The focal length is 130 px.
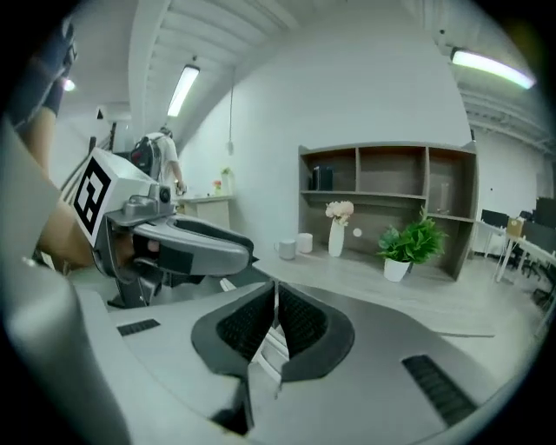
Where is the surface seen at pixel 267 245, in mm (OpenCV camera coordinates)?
(-108, 255, 1242)

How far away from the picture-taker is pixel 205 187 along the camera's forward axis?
199.8cm

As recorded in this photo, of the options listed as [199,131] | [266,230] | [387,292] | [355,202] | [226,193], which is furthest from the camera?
[199,131]

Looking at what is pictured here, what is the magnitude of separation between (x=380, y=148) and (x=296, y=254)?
67.8 centimetres

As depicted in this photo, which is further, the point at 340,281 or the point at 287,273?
the point at 287,273

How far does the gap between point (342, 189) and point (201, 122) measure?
9.005ft

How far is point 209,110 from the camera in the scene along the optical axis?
1.672 m

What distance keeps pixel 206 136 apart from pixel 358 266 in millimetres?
2587

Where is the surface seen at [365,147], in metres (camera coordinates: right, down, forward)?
(0.397, -0.327, 0.488)

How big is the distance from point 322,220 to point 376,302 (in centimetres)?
54.9

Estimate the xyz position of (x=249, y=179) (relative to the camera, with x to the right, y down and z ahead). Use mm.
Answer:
(-284, -395, 1255)

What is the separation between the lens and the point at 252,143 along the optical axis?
1160 millimetres

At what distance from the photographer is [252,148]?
3.827 feet

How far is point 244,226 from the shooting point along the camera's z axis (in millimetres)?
1422

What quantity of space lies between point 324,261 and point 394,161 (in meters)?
0.624

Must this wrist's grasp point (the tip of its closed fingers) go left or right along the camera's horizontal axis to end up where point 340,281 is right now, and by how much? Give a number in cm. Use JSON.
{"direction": "right", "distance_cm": 25.3}

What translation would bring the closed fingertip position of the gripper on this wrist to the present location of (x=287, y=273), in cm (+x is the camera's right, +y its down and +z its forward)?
(4.5, 18.3, 43.6)

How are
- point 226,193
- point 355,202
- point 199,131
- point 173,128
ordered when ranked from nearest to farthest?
point 355,202 → point 226,193 → point 199,131 → point 173,128

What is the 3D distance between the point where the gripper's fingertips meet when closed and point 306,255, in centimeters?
62.4

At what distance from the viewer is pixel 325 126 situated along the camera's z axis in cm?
70.9

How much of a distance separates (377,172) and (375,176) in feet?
0.067

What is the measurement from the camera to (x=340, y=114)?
24.65 inches

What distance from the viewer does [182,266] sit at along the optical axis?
82mm

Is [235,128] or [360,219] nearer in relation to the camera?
[360,219]

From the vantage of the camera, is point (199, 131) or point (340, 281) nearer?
point (340, 281)

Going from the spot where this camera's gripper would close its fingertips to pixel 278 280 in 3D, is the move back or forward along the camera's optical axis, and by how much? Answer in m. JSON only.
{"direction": "forward", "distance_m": 0.400}

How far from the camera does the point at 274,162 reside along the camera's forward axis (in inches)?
40.54
